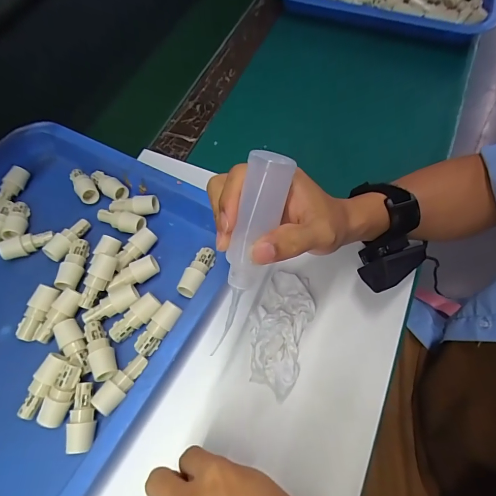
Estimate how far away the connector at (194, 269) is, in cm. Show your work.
Endpoints: (211, 248), (181, 295)
Actual size ≈ 5.7 cm
Size in the image = sqrt((211 - 181)^2 + (295 - 248)^2) = 56 px
Focal length ≈ 350 px
Distance = focal length * actual size / size in the image = 350 * 5.7 / 56 = 35.6 cm
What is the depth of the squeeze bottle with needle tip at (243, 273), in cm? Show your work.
Endpoints: (260, 149), (213, 353)
Actual size ≈ 14.5 cm
Size in the image = sqrt((260 - 213)^2 + (353 - 149)^2) = 209 px
Distance = focal length * actual size / size in the image = 350 * 14.5 / 209 = 24.3 cm
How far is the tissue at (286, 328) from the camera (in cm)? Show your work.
Endpoints: (307, 280), (276, 398)
Actual size ≈ 12.0 cm
Size in the image = sqrt((307 - 276)^2 + (398 - 280)^2) = 122 px
Distance = focal length * actual size / size in the image = 350 * 12.0 / 122 = 34.4 cm
